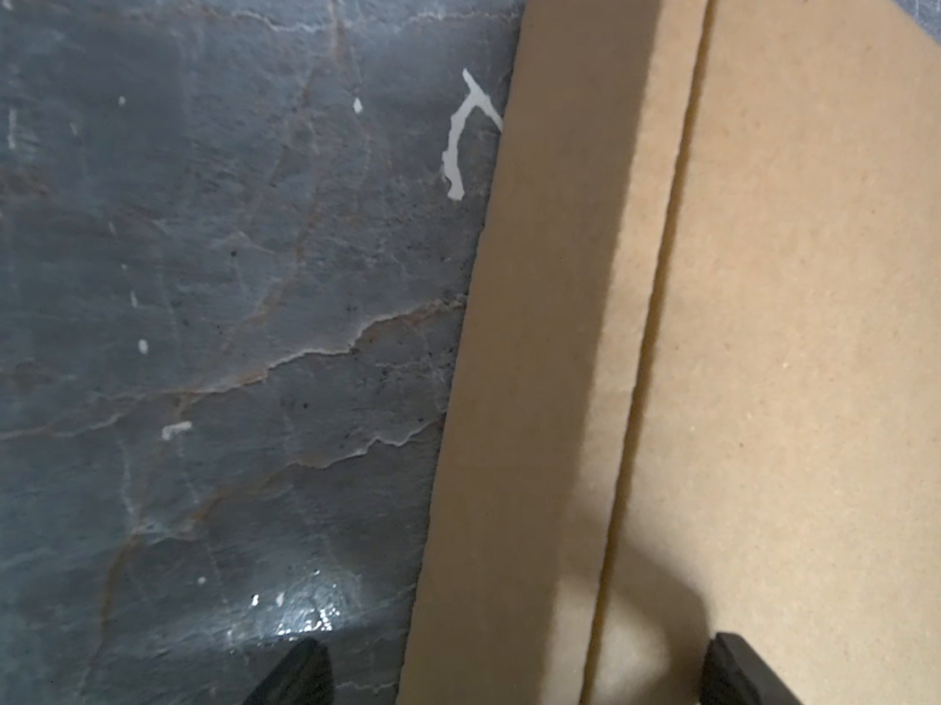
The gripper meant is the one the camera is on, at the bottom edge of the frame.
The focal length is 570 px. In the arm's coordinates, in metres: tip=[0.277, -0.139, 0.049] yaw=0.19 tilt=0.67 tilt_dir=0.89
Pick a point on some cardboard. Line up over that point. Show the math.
Cardboard: at (813, 351)
Spot straight below the gripper: (520, 678)
Error right in the image ≈ 0.050 m
Error up in the image ≈ 0.050 m
Image right, in the arm's axes = (cos(yaw), sin(yaw)) = (cos(0.19), sin(0.19)) = (0.982, 0.189)
Image up, in the arm's axes = (-sin(yaw), cos(yaw)) = (-0.189, 0.982)
Move = error right × image right + error up × image up = 0.050 × (0.982, 0.189) + 0.050 × (-0.189, 0.982) = (0.040, 0.059) m
Target = tip + move = (0.277, -0.139) + (0.040, 0.059) = (0.317, -0.080) m
Length of the move = √(0.040² + 0.059²) = 0.071 m
Lined up to begin with (within 0.02 m)? 0.071 ≥ 0.02, so no
